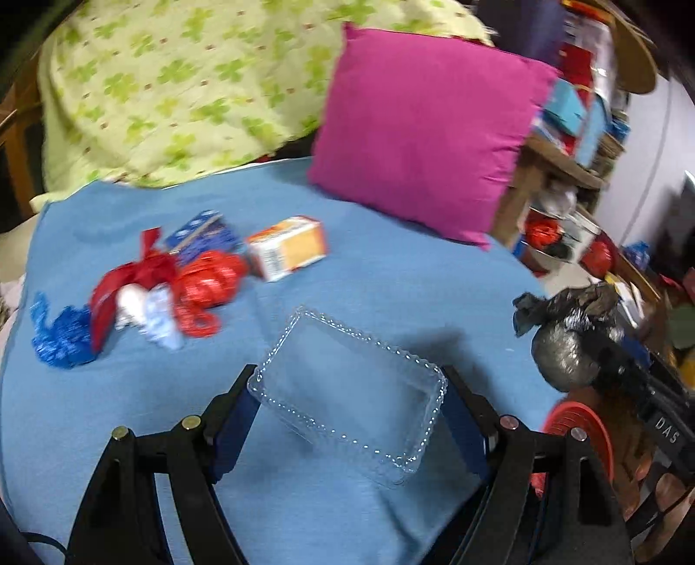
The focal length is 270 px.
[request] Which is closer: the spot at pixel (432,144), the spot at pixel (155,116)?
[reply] spot at pixel (432,144)
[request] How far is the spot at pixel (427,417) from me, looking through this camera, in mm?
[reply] 82
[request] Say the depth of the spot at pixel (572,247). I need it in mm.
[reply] 1214
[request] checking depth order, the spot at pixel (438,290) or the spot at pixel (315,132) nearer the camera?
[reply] spot at pixel (438,290)
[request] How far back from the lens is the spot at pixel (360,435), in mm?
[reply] 81
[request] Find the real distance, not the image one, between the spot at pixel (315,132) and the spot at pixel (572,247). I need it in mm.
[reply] 1610
